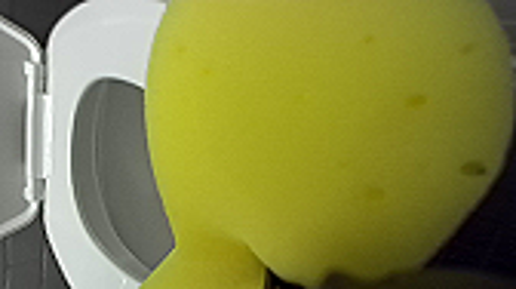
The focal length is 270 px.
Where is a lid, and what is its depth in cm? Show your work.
Position in the image: (23, 186)
Opposite edges: (21, 32), (21, 225)
Apparent size = 225 - 32 = 193 px
Real size ≈ 28.8 cm
Distance = focal length · real size / apparent size = 270 · 28.8 / 193 = 40.3 cm
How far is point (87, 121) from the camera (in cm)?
38.5
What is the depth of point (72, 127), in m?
0.37
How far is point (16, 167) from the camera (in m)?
0.40
